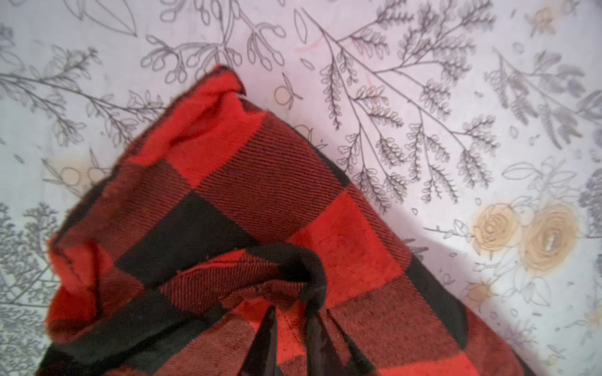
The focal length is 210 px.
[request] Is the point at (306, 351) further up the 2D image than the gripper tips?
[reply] No
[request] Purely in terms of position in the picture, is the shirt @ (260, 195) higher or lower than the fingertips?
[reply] Higher
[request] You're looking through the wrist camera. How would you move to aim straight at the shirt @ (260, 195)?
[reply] Left by 1.2 centimeters, up by 5.3 centimeters
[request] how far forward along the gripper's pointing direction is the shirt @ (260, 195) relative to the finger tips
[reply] ~0.9 centimeters
